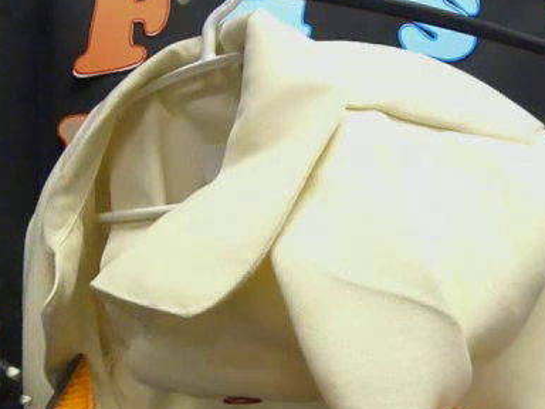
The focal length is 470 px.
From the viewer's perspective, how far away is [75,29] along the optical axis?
3.162ft

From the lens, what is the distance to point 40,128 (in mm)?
971

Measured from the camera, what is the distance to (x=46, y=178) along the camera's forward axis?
3.213 feet

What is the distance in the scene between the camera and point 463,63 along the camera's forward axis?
93.7cm

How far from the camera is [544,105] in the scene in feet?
3.056

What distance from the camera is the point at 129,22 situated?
96.1 cm

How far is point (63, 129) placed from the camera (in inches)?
38.45
